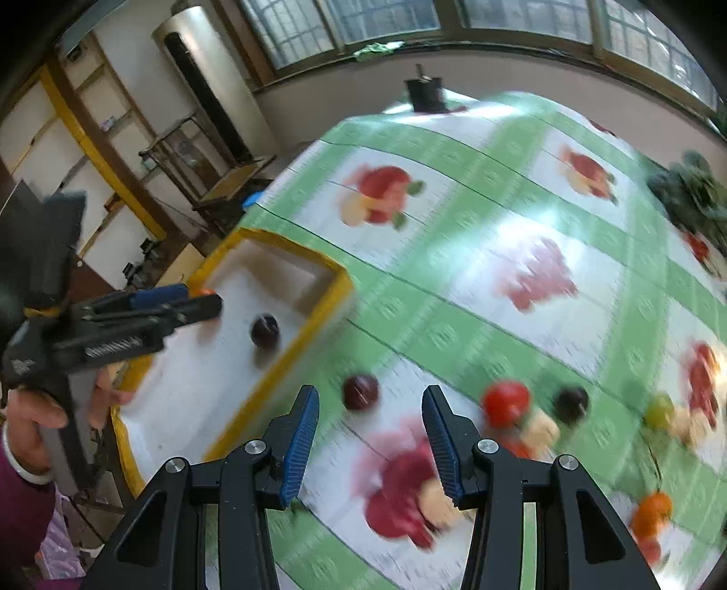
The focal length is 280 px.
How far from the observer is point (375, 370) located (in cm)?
21.5

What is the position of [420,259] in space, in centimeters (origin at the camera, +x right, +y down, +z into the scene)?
(5.2, -5.9, 25.7)

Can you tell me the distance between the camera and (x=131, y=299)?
0.177 metres

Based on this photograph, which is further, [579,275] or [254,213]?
[254,213]

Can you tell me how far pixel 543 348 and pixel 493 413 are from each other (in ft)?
0.228

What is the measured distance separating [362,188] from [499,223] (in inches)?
6.12

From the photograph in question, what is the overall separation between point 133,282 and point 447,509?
2050 millimetres

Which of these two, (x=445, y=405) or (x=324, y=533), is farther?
(x=324, y=533)

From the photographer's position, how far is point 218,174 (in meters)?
1.378

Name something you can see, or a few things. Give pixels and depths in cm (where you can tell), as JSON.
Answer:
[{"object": "red fruit", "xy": [506, 401], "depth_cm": 15.1}, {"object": "green fruit", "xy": [659, 410]}, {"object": "fruit-print green tablecloth", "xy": [455, 295], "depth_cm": 22.6}, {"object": "dark pot", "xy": [424, 92], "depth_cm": 31.2}]

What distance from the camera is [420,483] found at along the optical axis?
16.2 cm

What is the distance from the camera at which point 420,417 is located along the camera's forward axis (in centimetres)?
18.6

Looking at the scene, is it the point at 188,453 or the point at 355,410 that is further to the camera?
the point at 188,453

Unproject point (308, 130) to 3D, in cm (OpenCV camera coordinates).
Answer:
(-35.6, -120.1, 142.5)

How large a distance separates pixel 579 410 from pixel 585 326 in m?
0.078

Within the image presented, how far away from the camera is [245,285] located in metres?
0.298

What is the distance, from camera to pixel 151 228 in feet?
4.691

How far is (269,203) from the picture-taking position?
1.110ft
